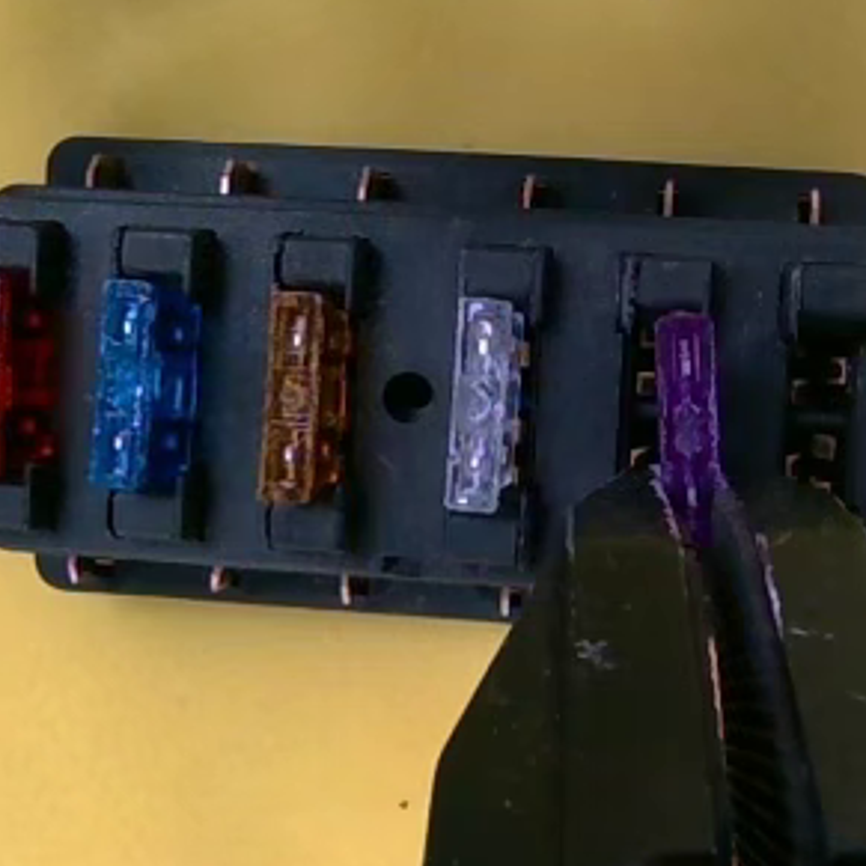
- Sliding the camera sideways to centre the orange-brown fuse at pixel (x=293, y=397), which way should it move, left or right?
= left
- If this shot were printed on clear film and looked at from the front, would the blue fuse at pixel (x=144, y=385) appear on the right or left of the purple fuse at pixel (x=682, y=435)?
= left
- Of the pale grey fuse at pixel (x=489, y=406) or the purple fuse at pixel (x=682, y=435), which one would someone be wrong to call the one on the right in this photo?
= the pale grey fuse
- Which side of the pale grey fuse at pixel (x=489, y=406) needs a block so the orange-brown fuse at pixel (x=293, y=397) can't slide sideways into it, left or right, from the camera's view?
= left
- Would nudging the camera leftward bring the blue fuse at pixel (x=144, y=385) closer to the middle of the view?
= yes
